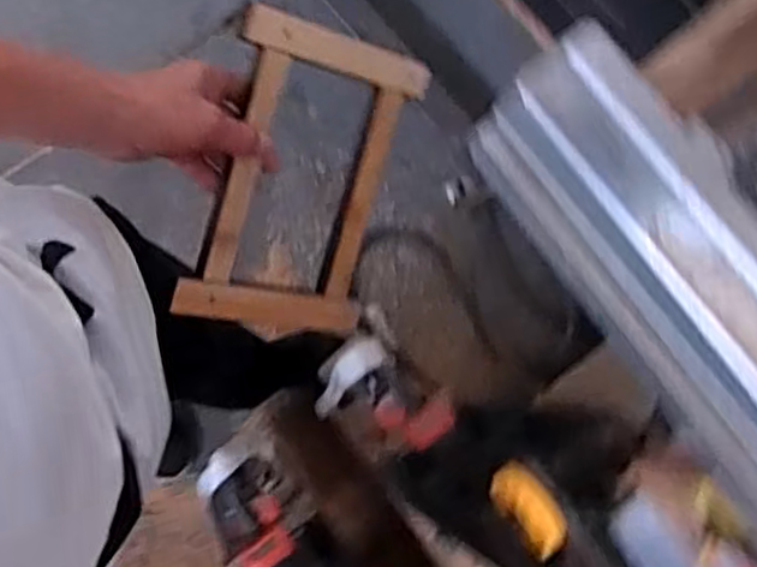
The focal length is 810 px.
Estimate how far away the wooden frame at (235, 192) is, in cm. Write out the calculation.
Edge pixels: (343, 33), (254, 332)
Physical size ≈ 25.1 cm
Size in the image = sqrt((343 - 254)^2 + (332 - 33)^2) = 312 px
Depth = focal length * physical size / size in the image = 810 * 25.1 / 312 = 65.2 cm
